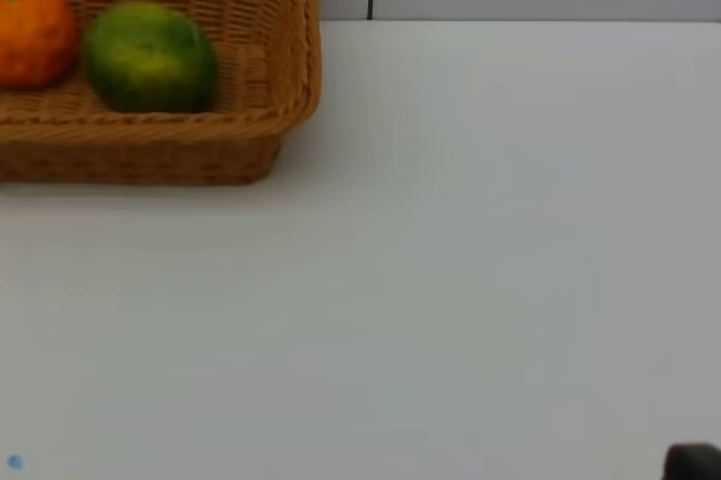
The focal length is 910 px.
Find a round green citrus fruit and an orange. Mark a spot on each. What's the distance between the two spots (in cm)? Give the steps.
Round green citrus fruit: pixel (151, 60), depth ≈ 52.6 cm
Orange: pixel (15, 32), depth ≈ 54.7 cm
Offset in the image plane ≈ 8.5 cm
Depth offset = 54.7 - 52.6 = 2.1 cm
Distance = √(offset in the image plane² + depth offset²) = √(8.5² + 2.1²) = 8.8 cm
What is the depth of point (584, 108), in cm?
58.9
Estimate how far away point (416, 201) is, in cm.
53.5
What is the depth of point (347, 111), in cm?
59.2
